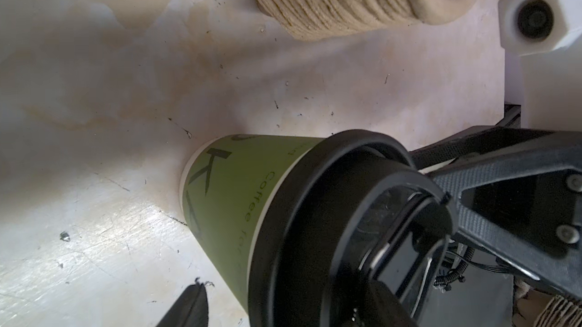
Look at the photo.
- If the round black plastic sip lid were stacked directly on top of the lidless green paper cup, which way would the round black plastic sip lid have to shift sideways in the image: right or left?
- left
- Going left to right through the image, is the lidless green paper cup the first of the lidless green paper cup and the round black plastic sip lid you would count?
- yes
